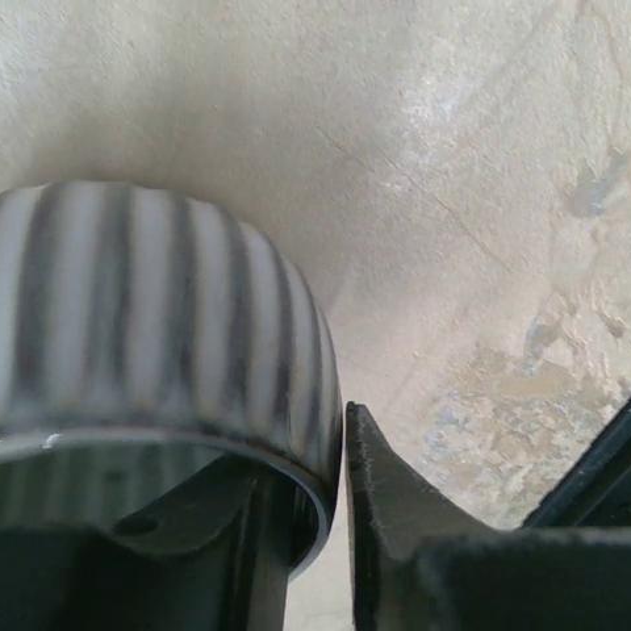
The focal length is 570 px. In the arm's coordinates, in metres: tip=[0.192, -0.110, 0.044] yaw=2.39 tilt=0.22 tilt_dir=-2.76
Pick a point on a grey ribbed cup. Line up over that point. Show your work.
Grey ribbed cup: pixel (90, 347)
Going straight down, the gripper lands at: (321, 413)
Gap right in the image ≈ -0.034 m
Gap up in the image ≈ 0.056 m
Image right, in the arm's axes = (cos(yaw), sin(yaw)) = (cos(2.39), sin(2.39)) = (-0.731, 0.683)
Image up, in the arm's axes = (-sin(yaw), cos(yaw)) = (-0.683, -0.731)
Move = gap right × image right + gap up × image up = -0.034 × (-0.731, 0.683) + 0.056 × (-0.683, -0.731) = (-0.013, -0.064) m
Goal = tip + move = (0.192, -0.110) + (-0.013, -0.064) = (0.179, -0.174) m
Length of the move = √((-0.013)² + (-0.064)²) = 0.065 m
Lined up before the move (within 0.02 m)? 0.065 ≥ 0.02, so no
